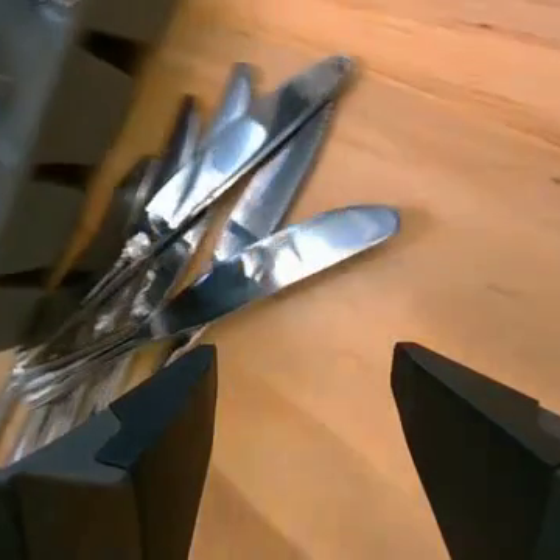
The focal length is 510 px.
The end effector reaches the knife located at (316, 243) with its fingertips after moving 0.007 m right, 0.010 m up and 0.060 m forward.
